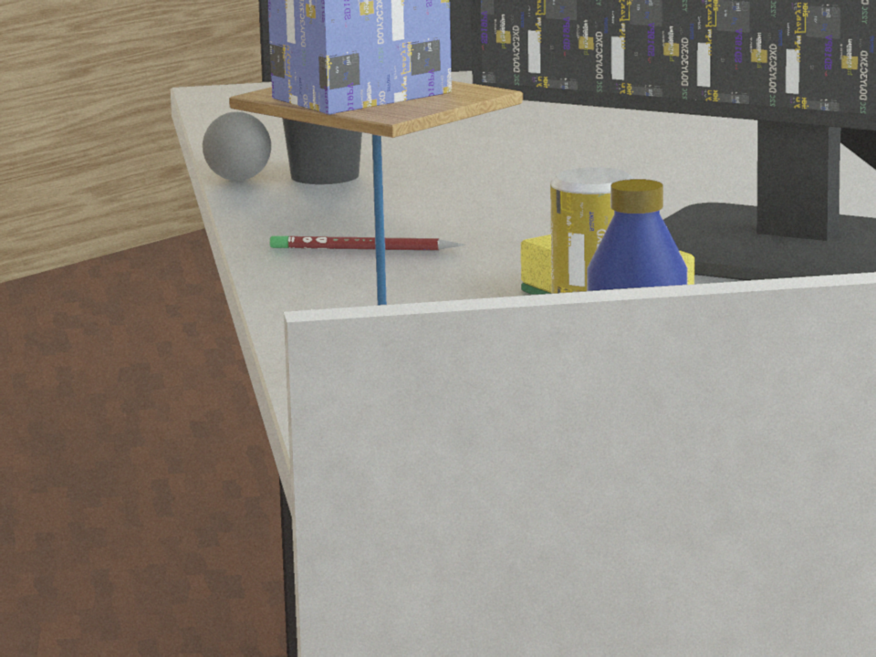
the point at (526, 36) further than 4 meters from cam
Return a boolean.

False

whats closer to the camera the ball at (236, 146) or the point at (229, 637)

The ball at (236, 146)

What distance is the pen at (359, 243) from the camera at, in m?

2.13 meters

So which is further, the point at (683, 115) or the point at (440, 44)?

The point at (683, 115)

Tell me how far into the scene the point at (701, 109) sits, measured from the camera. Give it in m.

2.10 meters

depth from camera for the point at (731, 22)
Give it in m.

2.07 meters

